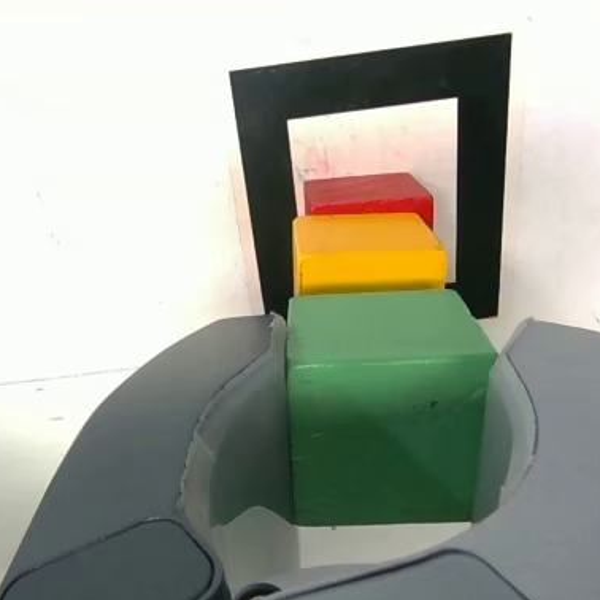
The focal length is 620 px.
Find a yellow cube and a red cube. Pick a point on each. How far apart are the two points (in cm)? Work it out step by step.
Yellow cube: at (343, 251), depth ≈ 15.9 cm
Red cube: at (375, 194), depth ≈ 20.3 cm
Difference across the image ≈ 3.2 cm
Depth difference = 20.3 - 15.9 = 4.4 cm
Distance = √(difference across the image² + depth difference²) = √(3.2² + 4.4²) = 5.4 cm
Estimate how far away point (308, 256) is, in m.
0.158
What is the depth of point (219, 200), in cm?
23.5
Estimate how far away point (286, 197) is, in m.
0.235
